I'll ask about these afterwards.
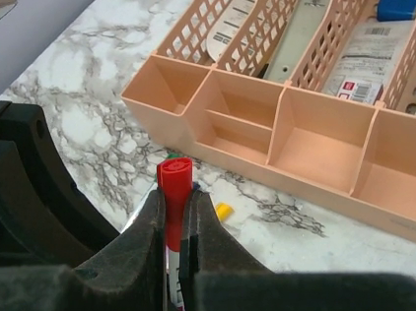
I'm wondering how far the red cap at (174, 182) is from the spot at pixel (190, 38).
36.4 cm.
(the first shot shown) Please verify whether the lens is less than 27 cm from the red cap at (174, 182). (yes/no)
Yes.
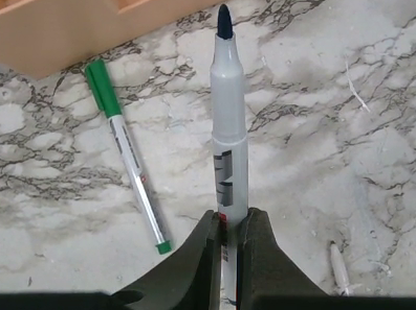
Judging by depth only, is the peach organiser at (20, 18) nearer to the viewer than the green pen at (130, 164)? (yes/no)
Yes.
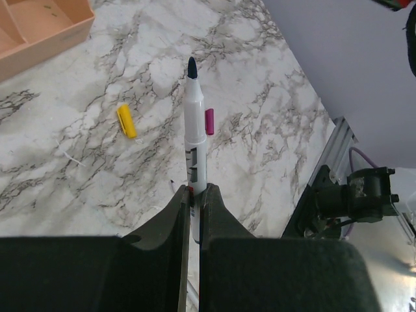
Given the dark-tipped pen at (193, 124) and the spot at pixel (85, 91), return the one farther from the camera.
The spot at pixel (85, 91).
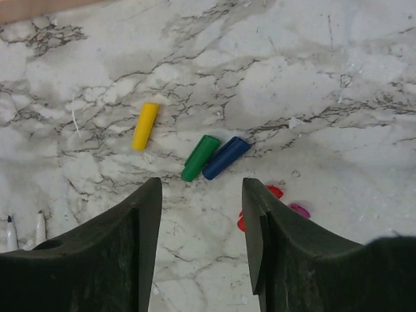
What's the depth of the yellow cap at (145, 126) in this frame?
25.0 cm.
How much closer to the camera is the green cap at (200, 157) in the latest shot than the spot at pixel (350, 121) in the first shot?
10.3 cm.
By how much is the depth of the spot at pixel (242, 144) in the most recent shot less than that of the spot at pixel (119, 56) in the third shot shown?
10.7 cm.
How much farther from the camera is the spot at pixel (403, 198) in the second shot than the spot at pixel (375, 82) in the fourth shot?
7.0 cm.
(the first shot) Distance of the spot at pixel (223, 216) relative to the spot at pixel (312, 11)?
24.8 cm.
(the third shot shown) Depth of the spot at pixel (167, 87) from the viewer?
36.9 cm.
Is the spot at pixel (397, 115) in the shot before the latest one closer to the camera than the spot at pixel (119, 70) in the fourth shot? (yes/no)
No.
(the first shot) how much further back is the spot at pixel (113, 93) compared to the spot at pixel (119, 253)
46.0 cm.
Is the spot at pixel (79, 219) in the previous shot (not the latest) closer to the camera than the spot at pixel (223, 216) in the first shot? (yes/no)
Yes.
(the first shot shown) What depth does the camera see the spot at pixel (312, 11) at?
43.4 cm.
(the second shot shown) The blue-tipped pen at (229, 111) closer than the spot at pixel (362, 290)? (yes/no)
Yes.
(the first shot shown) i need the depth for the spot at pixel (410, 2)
44.1 cm.
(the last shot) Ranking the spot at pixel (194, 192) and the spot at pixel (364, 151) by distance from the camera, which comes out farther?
The spot at pixel (194, 192).
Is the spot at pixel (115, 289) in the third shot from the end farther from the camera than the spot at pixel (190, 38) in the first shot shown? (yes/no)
No.
